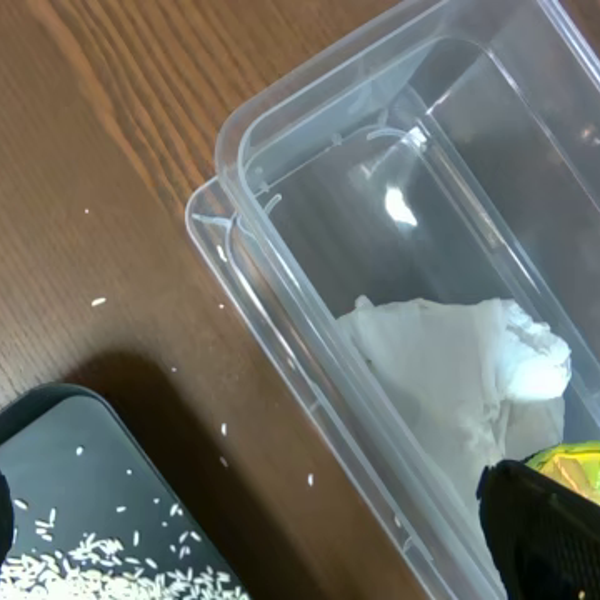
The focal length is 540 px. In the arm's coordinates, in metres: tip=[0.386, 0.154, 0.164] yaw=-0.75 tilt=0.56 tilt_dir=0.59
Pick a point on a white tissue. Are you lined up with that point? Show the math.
White tissue: at (469, 365)
Going straight down, the gripper lands at: (187, 399)
Offset right in the image ≈ 0.128 m
Offset up in the image ≈ 0.018 m
Image right, in the arm's axes = (cos(yaw), sin(yaw)) = (cos(-0.75), sin(-0.75)) = (0.732, -0.682)
Image up, in the arm's axes = (-sin(yaw), cos(yaw)) = (0.682, 0.732)
Move = offset right · image right + offset up · image up = 0.128 · (0.732, -0.682) + 0.018 · (0.682, 0.732) = (0.106, -0.074) m
New position = tip + move = (0.386, 0.154) + (0.106, -0.074) = (0.492, 0.080) m
Length of the move = √(0.106² + (-0.074)²) = 0.129 m
Lined up (within 0.02 m)? 0.129 ≥ 0.02, so no
